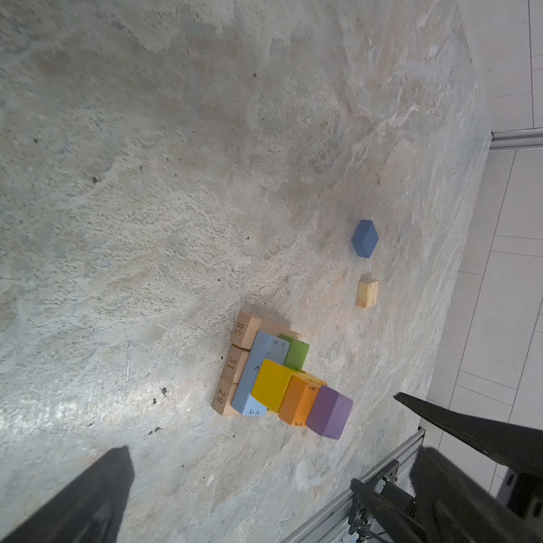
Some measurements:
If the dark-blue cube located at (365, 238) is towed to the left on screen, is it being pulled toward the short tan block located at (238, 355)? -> Yes.
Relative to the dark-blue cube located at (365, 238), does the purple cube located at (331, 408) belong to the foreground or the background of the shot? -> The foreground.
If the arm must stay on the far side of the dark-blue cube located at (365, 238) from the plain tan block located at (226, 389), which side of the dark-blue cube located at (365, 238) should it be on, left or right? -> Right.
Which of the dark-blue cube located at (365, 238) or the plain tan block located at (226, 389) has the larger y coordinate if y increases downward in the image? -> The plain tan block.
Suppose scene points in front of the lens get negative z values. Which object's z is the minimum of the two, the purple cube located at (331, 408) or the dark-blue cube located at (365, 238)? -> The dark-blue cube.
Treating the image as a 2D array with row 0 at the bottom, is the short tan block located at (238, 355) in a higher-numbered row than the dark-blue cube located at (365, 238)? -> No.
